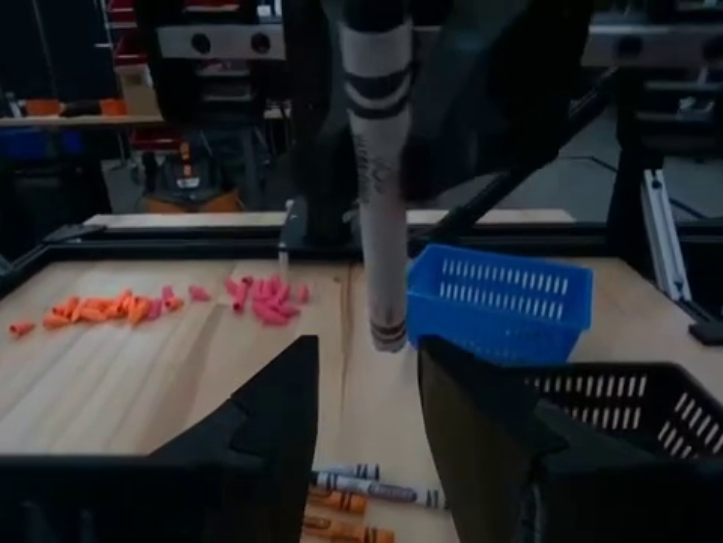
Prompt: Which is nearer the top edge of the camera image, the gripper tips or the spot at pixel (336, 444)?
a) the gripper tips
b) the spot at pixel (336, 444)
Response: a)

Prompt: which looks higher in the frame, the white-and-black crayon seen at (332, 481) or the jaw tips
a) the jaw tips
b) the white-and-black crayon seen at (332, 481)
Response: a)

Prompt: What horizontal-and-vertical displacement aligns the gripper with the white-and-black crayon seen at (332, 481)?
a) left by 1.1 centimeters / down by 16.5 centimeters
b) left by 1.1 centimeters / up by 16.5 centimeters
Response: a)

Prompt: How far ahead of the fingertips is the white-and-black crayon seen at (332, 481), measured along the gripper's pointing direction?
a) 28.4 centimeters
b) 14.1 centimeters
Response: b)

